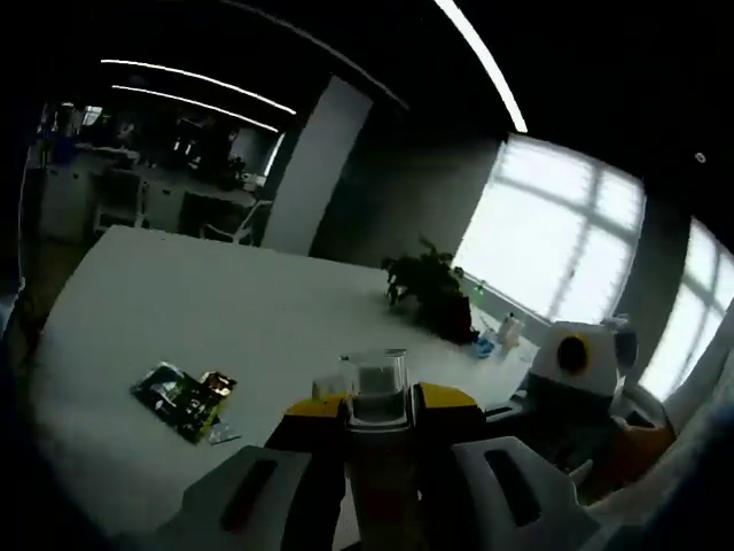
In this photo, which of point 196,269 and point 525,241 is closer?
point 196,269

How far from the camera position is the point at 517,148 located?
6.894 feet

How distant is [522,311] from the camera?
6.572ft

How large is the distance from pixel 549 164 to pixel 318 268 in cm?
250.3

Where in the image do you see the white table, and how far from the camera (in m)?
(172, 310), 0.454 m

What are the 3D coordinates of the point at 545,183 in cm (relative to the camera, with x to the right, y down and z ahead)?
(178.0, -95.0, 190.1)

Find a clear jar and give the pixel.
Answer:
[379,388]

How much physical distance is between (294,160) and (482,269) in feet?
8.001

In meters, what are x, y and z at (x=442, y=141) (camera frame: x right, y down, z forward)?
(0.902, -1.726, 2.711)

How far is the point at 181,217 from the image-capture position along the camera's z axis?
172.2 cm

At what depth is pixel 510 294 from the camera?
2140 millimetres

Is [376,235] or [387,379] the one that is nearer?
[387,379]

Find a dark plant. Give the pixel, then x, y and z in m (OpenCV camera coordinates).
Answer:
(430, 287), at (0.245, 0.050, 1.000)

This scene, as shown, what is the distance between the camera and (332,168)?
9.408ft

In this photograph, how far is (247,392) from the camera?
1.254 ft

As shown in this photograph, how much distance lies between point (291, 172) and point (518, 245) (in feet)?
8.609

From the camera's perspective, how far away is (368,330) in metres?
0.839

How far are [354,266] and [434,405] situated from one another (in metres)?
1.508

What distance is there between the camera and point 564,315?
172.6 centimetres

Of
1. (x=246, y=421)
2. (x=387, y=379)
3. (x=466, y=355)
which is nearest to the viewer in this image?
(x=387, y=379)
